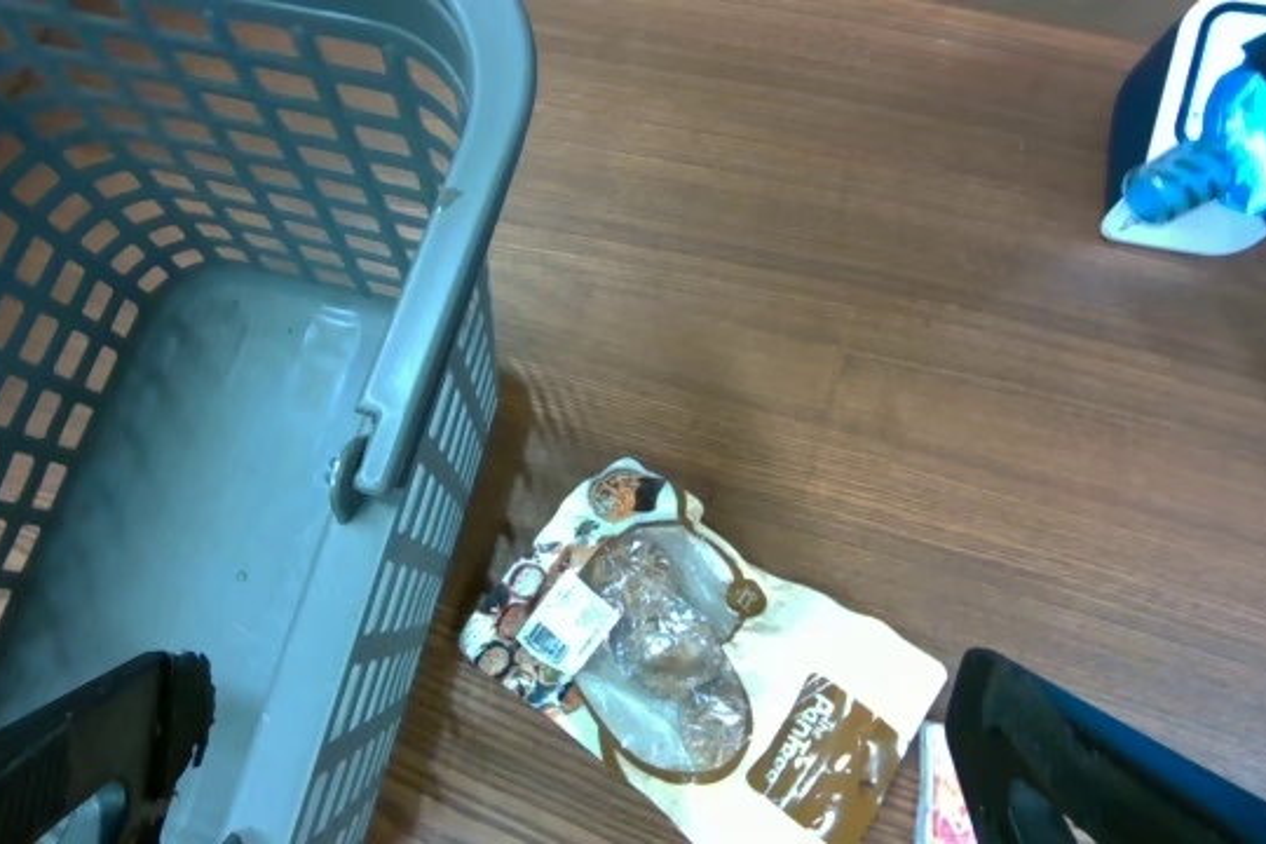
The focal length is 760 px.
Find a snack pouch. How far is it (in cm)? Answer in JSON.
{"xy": [744, 695], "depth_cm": 40.1}
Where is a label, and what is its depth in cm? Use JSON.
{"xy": [566, 629], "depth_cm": 41.8}
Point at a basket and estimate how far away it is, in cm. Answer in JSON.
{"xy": [130, 477], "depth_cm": 45.9}
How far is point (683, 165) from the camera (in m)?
0.522
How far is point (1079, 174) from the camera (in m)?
0.501
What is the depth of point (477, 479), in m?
0.461
